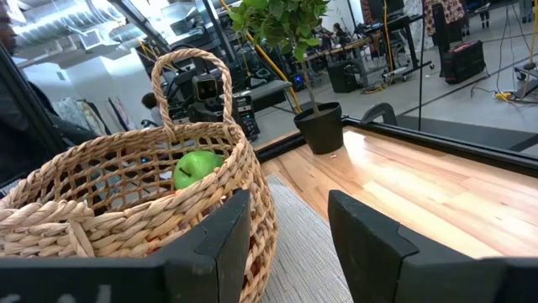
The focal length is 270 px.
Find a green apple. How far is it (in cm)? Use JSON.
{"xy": [198, 162], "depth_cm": 38.7}
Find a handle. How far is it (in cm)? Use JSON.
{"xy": [183, 54], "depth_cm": 38.4}
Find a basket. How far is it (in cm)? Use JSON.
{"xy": [82, 209], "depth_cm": 16.9}
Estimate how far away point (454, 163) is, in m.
0.44
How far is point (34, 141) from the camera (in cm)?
63.1
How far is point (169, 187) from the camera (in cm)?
44.9
